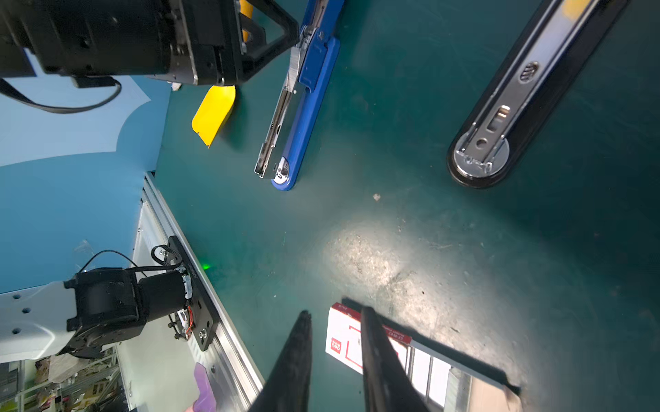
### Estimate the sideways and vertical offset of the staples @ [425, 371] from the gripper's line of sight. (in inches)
2.6 inches to the right / 3.7 inches down

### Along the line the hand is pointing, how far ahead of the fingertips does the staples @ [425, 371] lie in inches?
1.2 inches

